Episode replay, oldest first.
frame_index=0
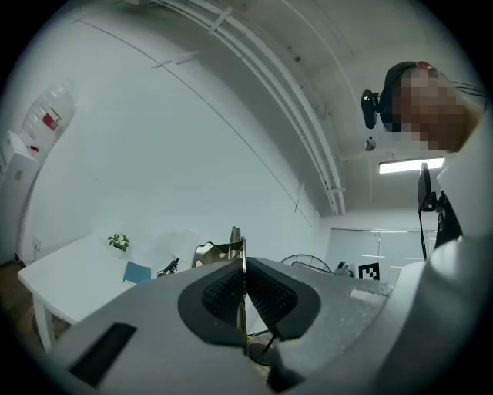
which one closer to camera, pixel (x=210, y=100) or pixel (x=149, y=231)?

pixel (x=149, y=231)

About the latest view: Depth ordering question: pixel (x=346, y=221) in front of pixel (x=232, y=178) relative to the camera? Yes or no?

no

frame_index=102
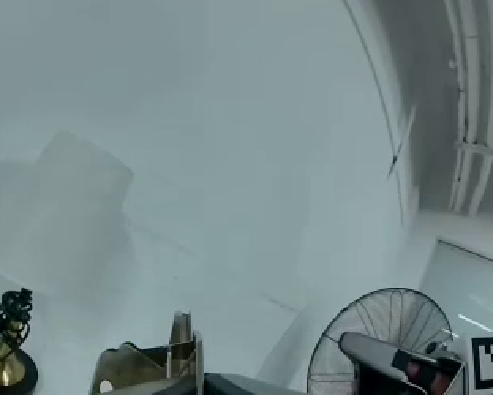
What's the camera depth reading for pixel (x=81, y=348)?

around 35.6 cm

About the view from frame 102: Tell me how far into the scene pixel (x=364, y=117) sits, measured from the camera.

around 110.7 cm

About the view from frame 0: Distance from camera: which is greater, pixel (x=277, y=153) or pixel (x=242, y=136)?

pixel (x=277, y=153)

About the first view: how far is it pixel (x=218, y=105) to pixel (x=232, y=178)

around 88.6 cm

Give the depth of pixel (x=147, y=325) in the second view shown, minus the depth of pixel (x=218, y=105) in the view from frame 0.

-63.9 cm

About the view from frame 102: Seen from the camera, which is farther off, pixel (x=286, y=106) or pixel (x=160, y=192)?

pixel (x=286, y=106)

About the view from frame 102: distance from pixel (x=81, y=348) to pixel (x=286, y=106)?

around 81.3 cm

